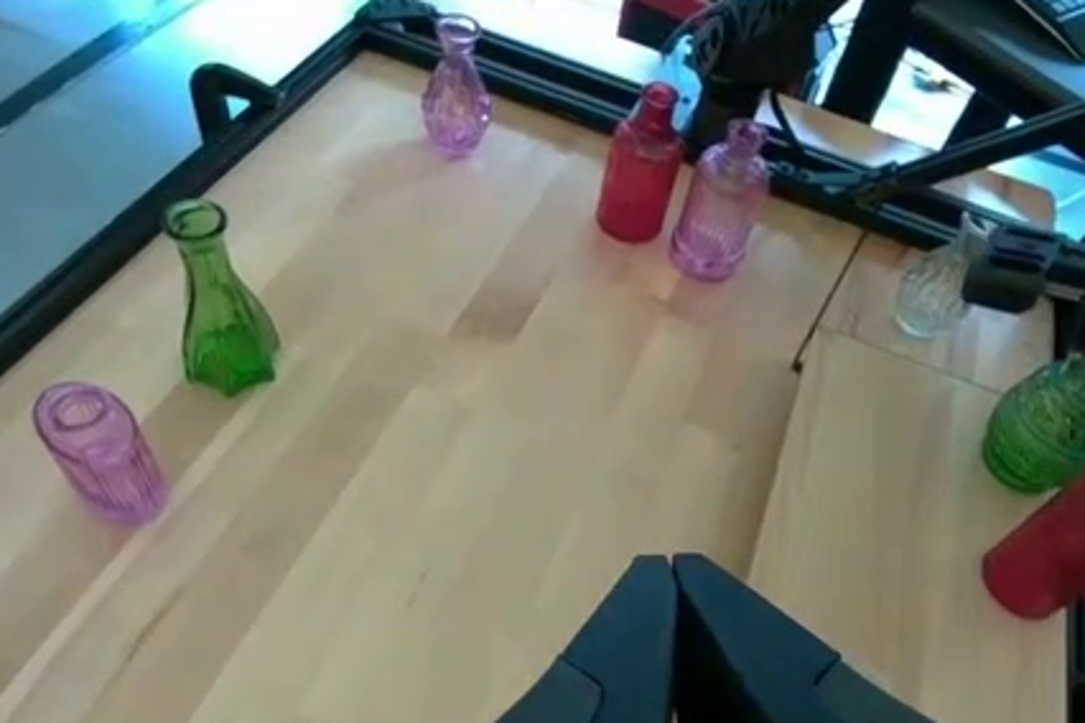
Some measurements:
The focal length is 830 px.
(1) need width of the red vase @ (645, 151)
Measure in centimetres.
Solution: 5.6 cm
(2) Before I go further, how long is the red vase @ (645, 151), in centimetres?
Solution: 12.8 cm
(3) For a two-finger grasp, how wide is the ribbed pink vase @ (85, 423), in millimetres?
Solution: 46 mm
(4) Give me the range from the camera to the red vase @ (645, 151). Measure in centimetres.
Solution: 66.1 cm
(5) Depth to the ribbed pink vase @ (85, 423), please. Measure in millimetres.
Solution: 444 mm
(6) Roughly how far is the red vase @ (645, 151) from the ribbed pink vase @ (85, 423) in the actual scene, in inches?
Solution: 17.6 in
